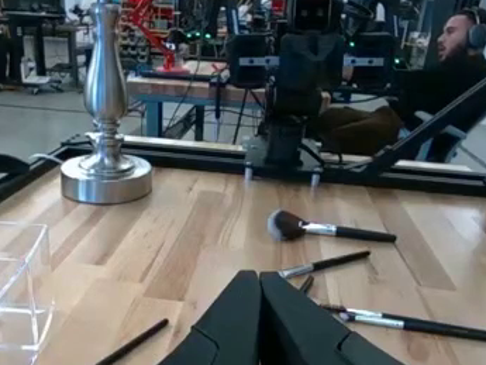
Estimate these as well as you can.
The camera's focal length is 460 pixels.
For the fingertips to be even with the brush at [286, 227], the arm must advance 16.3 in.
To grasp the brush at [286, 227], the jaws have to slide right.
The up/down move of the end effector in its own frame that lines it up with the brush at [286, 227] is 5.6 in down.
